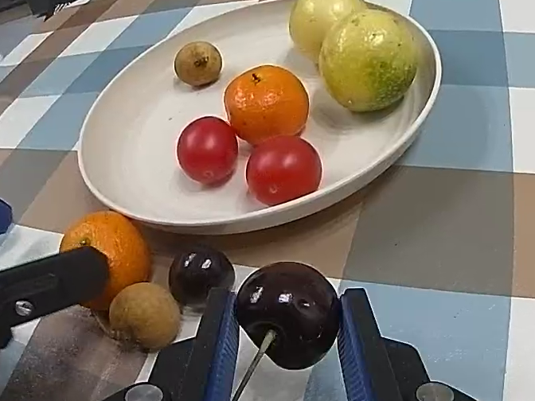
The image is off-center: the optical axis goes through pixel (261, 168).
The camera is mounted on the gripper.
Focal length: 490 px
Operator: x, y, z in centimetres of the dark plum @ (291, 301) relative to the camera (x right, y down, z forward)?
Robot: (0.1, 3.0, 12.2)
